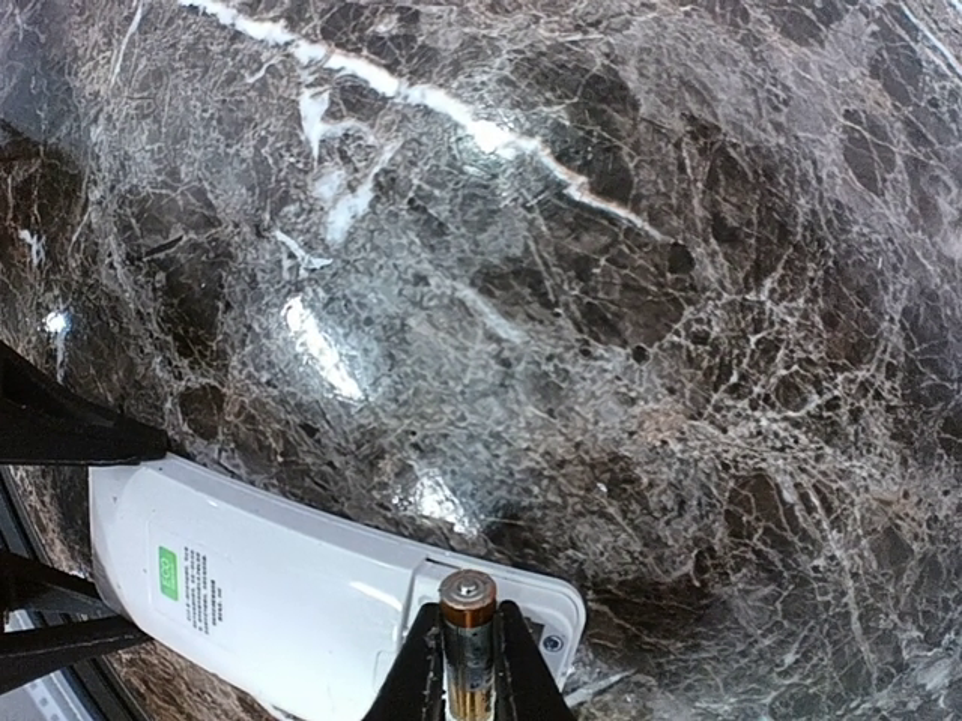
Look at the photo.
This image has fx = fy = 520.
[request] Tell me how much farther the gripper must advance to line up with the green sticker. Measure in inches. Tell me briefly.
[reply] 0.6 in or so.
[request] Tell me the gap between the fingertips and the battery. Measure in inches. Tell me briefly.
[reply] About 0.6 in.
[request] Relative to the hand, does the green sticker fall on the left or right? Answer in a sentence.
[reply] Pretty sure it's left.
